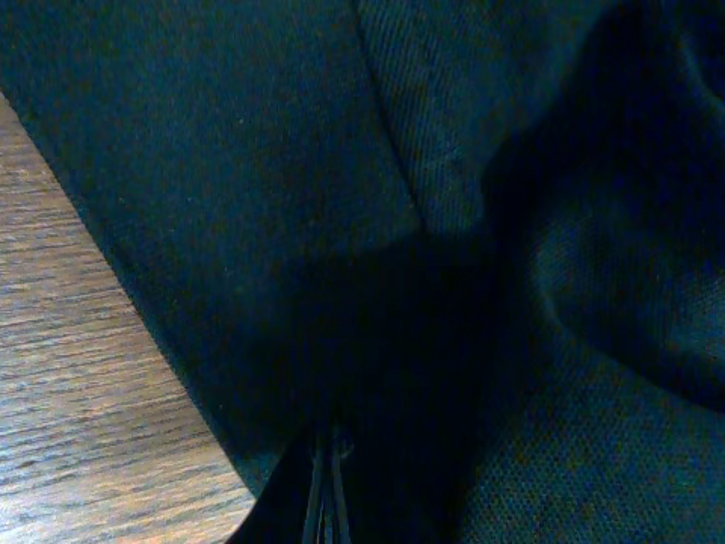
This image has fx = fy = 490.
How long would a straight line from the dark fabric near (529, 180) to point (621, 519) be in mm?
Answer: 71
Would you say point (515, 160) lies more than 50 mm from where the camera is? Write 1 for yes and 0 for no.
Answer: 1
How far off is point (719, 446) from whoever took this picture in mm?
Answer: 106
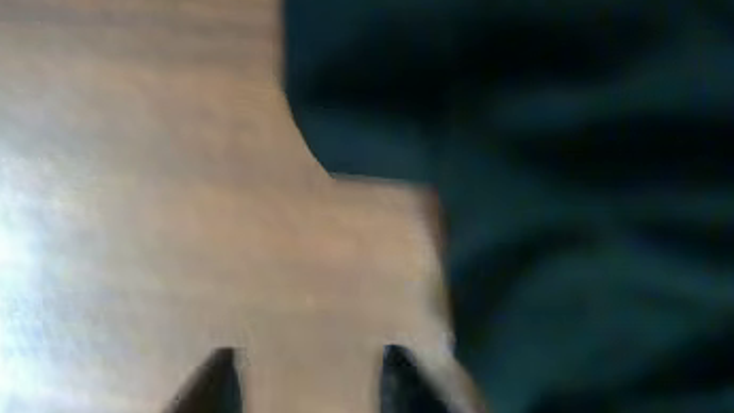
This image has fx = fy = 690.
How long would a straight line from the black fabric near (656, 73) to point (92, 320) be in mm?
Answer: 250
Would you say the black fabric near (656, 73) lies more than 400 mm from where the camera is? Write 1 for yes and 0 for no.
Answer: 0
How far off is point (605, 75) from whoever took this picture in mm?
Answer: 247
